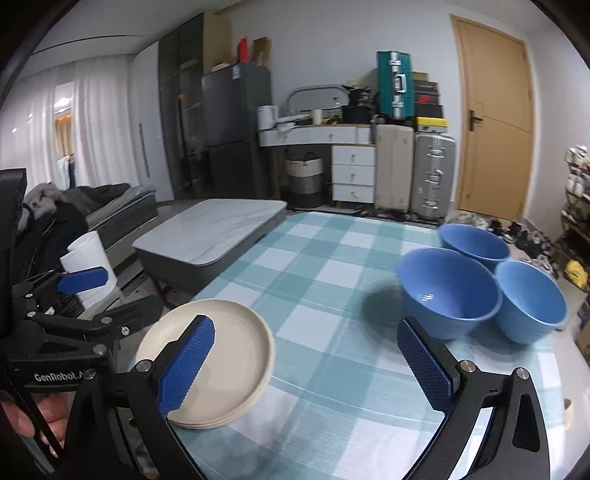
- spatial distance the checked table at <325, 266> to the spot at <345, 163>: 146 cm
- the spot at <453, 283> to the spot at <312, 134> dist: 167 cm
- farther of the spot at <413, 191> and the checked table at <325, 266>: the spot at <413, 191>
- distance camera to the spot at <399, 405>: 21 cm
